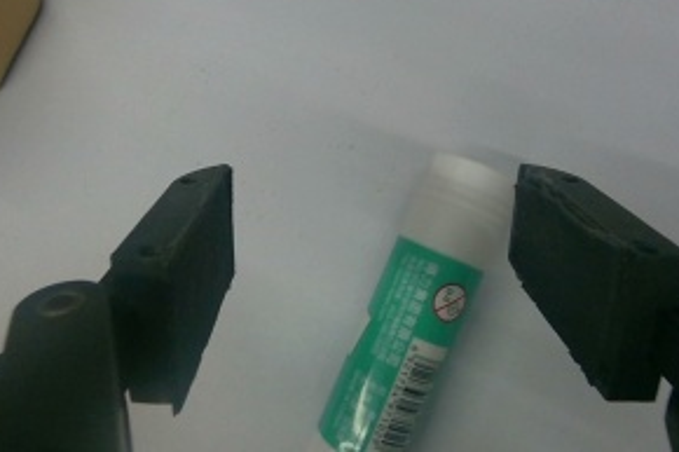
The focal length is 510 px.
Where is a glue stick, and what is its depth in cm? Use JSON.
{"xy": [460, 211], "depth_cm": 12.7}
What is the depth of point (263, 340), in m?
0.162
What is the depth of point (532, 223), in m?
0.094
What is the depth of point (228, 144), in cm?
17.7
